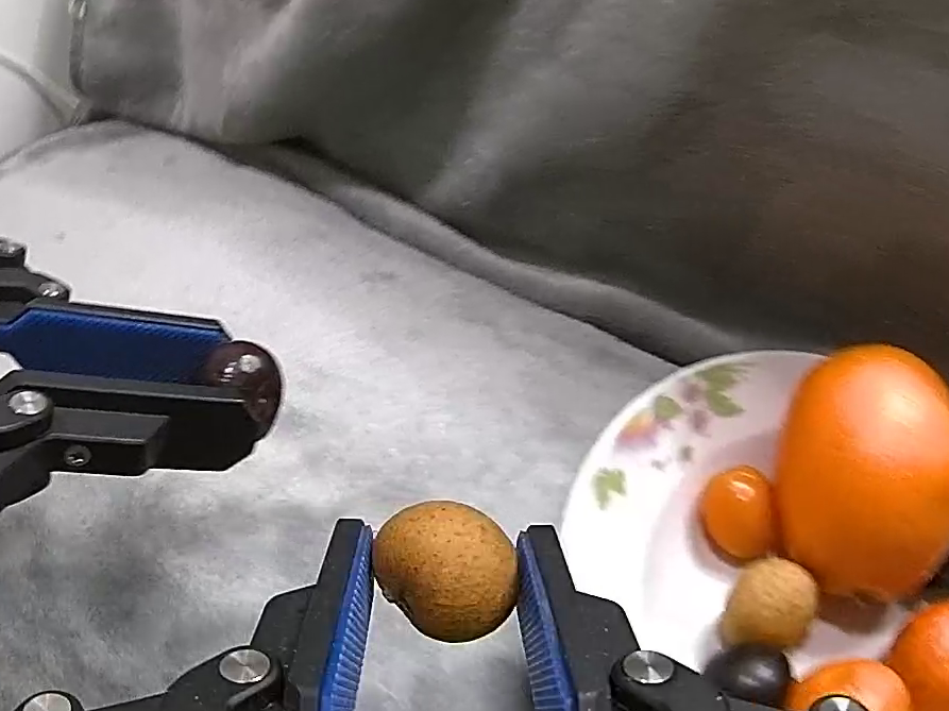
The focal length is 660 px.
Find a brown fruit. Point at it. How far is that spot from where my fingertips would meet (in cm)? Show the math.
Where the fingertips would meet: pixel (442, 556), depth: about 12.9 cm
Brown fruit: pixel (441, 557), depth: about 10.8 cm
Ahead = object depth - fingertip depth = 10.8 - 12.9 = -2.1 cm
Right of the fingertips: about 0.0 cm
Down from the fingertips: about -0.6 cm
Straight-line distance = sqrt(ahead^2 + right^2 + down^2) = sqrt((-2.1)^2 + 0.0^2 + (-0.6)^2) = 2.2 cm
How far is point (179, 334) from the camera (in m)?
0.146
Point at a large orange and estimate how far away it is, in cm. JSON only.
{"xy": [871, 460], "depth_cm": 14.4}
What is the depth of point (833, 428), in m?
0.155
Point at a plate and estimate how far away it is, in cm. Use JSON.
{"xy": [630, 532], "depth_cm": 17.4}
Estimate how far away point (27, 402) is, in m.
0.101
